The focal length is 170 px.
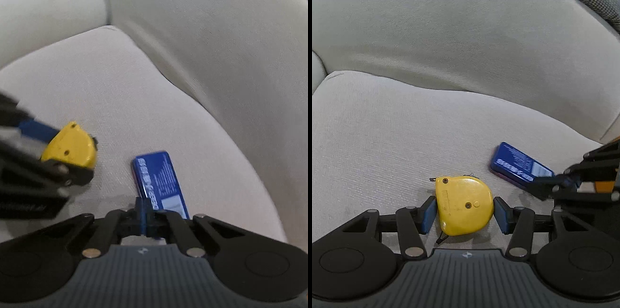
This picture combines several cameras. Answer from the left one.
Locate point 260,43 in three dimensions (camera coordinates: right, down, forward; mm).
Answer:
(155, -160, 197)

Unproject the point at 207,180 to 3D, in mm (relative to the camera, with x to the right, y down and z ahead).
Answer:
(65, 32, 220)

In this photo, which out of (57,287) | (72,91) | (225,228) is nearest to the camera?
(57,287)

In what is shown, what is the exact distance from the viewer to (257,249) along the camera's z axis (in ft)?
0.180

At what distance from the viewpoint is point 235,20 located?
20.4 cm

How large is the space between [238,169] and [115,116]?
7.14 inches

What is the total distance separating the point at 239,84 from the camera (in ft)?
0.850

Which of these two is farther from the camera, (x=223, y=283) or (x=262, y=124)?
(x=262, y=124)

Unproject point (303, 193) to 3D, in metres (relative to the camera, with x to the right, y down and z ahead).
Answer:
(0.261, 0.066, 0.236)

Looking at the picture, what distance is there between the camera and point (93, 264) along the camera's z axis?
0.163 feet

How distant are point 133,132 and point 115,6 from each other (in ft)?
1.229

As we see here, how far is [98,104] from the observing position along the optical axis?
0.744ft

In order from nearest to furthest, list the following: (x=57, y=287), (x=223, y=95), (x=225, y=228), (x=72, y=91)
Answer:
(x=57, y=287) → (x=225, y=228) → (x=72, y=91) → (x=223, y=95)

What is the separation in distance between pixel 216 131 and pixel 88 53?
24.1 centimetres

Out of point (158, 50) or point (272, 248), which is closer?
point (272, 248)

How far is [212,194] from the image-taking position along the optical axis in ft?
0.706

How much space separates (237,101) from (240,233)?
259 mm

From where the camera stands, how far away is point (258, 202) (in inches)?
9.20

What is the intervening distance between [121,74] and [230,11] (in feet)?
0.663

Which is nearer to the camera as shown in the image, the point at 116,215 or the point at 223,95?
the point at 116,215

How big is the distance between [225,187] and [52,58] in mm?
333

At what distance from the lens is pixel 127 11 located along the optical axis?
1.095 ft

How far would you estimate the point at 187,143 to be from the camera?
0.234 m
